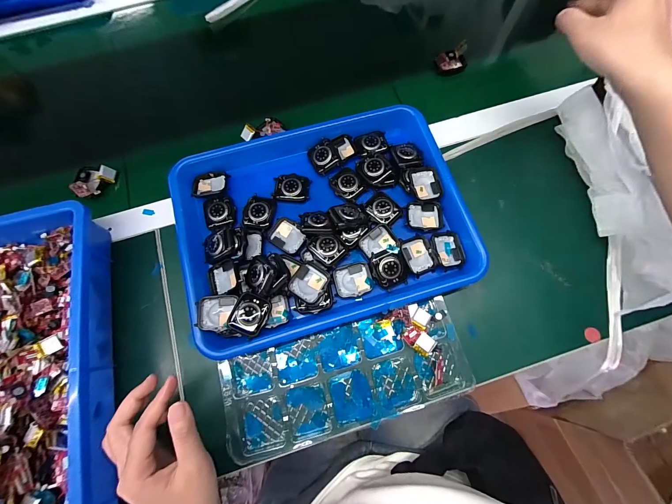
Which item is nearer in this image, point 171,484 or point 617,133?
point 171,484

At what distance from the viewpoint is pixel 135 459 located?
0.238 metres

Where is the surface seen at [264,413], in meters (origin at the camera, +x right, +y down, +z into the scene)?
(-0.077, 0.174, 0.318)

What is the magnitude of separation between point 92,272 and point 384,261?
31.7cm

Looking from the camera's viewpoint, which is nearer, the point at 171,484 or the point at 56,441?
the point at 171,484

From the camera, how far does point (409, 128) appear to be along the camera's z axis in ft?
1.264

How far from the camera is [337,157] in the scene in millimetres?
366

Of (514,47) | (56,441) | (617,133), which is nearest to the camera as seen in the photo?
(56,441)

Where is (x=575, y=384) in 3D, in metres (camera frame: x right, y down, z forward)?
(0.522, 0.289, 0.645)

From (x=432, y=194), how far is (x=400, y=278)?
4.43 inches

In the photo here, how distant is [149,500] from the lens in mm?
235

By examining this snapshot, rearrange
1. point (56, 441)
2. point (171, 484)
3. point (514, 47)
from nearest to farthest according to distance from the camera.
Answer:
point (171, 484) → point (56, 441) → point (514, 47)

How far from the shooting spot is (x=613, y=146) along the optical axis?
1.118 ft

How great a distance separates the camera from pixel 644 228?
13.07 inches

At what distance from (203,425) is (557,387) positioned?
2.400 feet

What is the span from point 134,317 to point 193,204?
151mm

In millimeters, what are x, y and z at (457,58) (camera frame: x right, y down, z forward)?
(183, -292, 446)

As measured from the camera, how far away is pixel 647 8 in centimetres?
25.1

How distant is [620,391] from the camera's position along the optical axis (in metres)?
0.615

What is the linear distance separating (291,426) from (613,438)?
594mm

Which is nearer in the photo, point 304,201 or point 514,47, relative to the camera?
point 304,201

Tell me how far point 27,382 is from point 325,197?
1.173 ft

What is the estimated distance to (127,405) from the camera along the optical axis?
266mm
